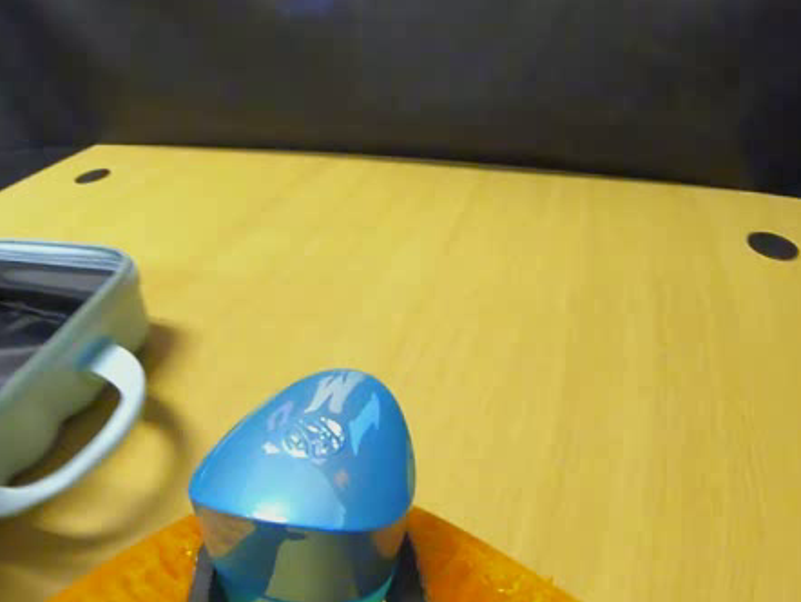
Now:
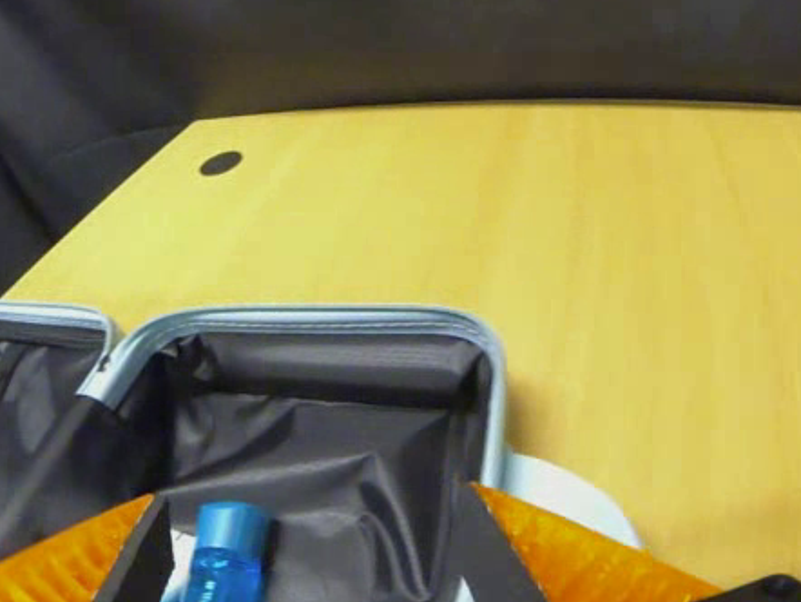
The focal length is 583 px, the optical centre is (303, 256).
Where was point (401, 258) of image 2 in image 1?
[162, 246]
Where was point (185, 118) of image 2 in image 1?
[88, 141]
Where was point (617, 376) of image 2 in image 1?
[254, 336]
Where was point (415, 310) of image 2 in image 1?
[94, 251]
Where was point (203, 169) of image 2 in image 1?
[78, 179]
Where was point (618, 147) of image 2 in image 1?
[384, 188]
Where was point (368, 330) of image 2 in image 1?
[68, 263]
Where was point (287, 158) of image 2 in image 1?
[140, 178]
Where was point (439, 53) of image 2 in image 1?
[267, 103]
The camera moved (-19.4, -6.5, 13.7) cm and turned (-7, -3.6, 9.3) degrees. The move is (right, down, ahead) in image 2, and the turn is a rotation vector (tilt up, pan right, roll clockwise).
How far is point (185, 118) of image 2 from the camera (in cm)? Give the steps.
Match in image 1: (88, 141)
Lens distortion: too large to triangulate
Estimated depth ≈ 76.0 cm
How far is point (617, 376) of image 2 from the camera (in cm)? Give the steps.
Match in image 1: (254, 336)
Lens distortion: too large to triangulate
Estimated depth ≈ 31.4 cm
